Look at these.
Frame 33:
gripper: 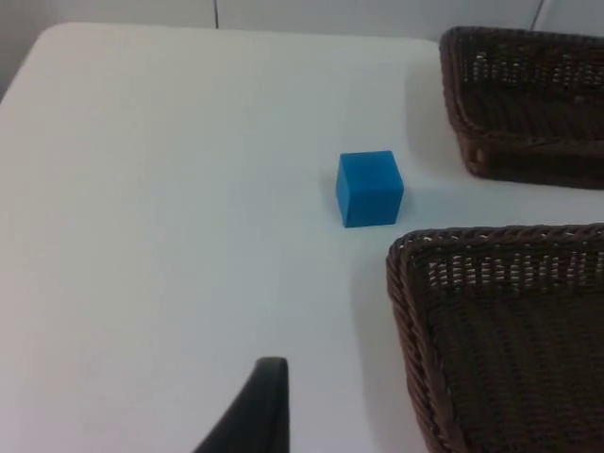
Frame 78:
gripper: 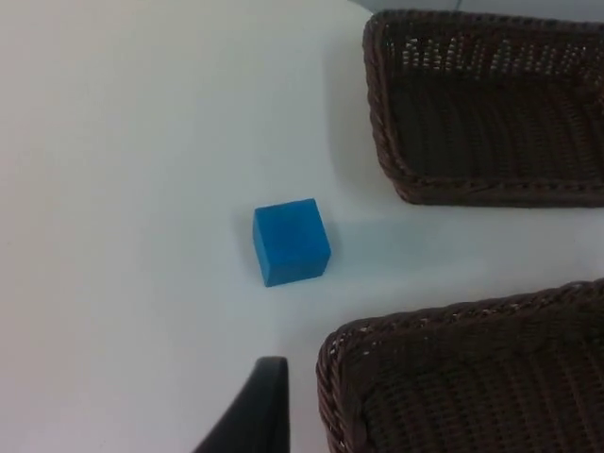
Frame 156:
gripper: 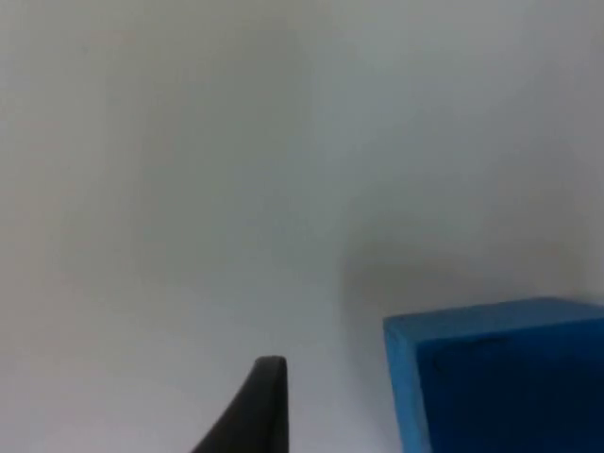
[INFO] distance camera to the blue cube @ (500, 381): 0.126 m
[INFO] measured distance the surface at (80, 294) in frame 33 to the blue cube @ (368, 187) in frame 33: 0.255 m
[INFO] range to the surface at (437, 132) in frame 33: 0.629 m
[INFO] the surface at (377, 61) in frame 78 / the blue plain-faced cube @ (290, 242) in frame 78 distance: 0.183 m
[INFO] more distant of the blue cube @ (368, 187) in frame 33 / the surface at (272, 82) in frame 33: the surface at (272, 82) in frame 33
